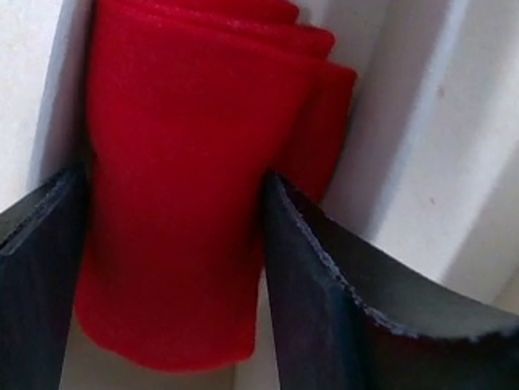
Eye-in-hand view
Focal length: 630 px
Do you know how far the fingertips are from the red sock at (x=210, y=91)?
Approximately 3.9 cm.

